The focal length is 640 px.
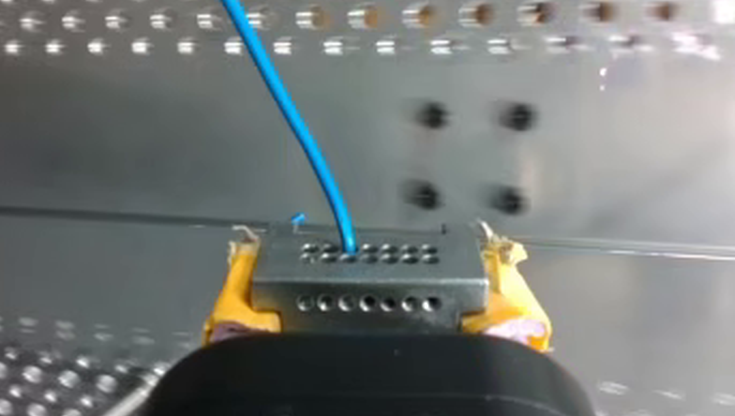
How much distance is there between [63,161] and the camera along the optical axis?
279 mm

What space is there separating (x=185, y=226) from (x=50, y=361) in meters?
0.103

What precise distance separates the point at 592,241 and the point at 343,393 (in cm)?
17.9

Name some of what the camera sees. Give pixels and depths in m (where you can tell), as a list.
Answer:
- blue cable [283,104]
- grey connector [365,275]: 0.116 m

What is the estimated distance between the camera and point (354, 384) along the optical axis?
79mm

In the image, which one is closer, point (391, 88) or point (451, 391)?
point (451, 391)

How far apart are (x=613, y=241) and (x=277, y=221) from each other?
0.129m

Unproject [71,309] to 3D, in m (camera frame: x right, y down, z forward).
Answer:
(-0.136, 0.047, 0.294)

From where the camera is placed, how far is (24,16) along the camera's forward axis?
10.55 inches

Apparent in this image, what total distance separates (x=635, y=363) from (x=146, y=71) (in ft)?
0.727

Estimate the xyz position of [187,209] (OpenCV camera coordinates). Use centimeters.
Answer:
(-7.6, 0.0, 27.0)

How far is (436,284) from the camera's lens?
0.115 m

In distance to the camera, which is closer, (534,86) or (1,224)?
(534,86)

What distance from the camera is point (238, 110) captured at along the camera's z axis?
25.5 centimetres

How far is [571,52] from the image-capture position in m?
0.223

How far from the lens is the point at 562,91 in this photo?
226mm

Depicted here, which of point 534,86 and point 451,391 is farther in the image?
point 534,86

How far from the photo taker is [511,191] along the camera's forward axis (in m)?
0.237
